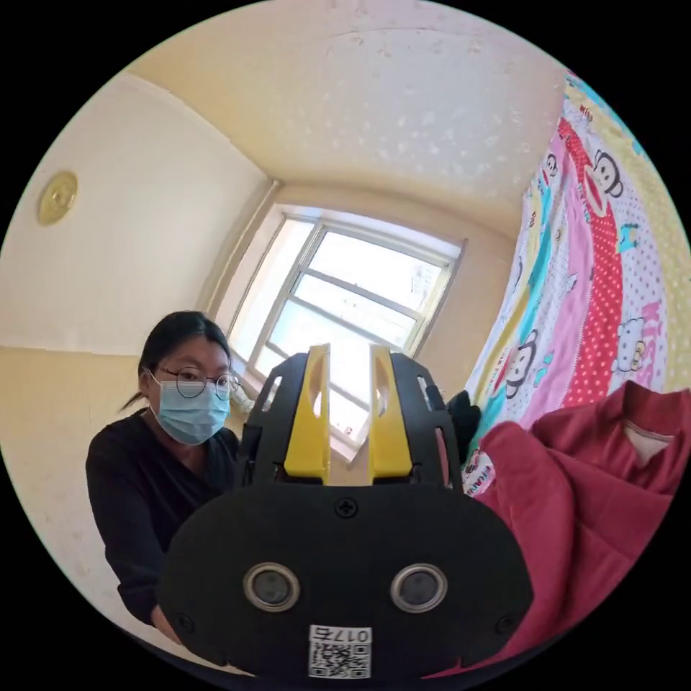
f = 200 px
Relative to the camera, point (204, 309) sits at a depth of 188 cm.
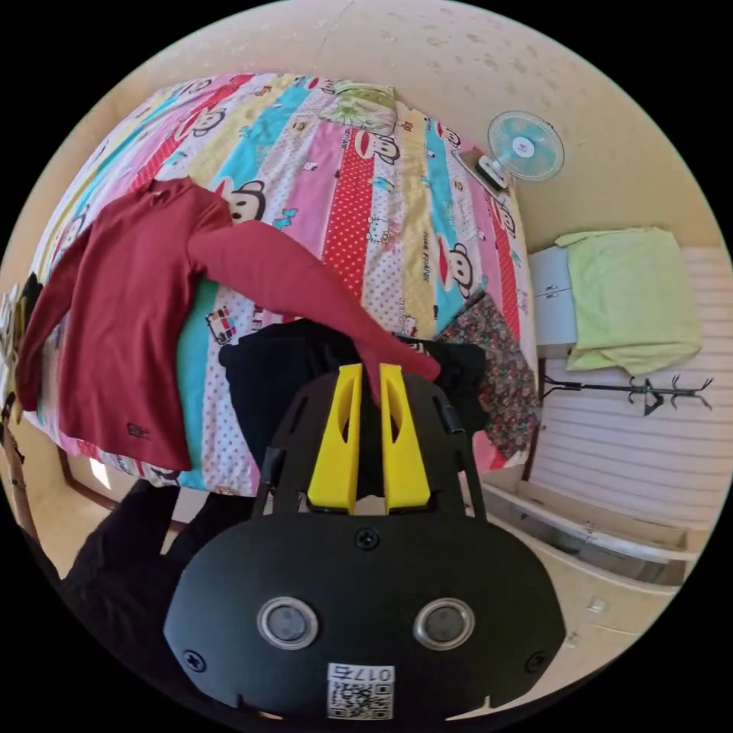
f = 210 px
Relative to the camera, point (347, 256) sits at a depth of 43 cm.
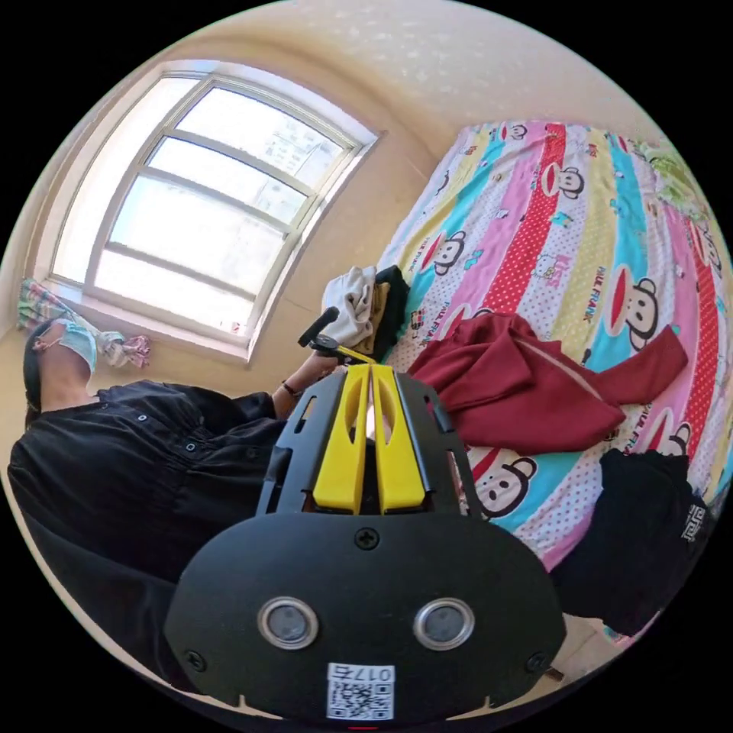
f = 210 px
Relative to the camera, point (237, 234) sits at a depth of 95 cm.
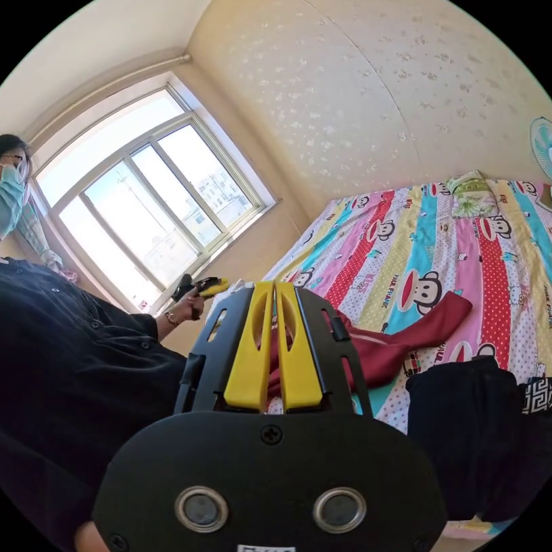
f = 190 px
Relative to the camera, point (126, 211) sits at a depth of 120 cm.
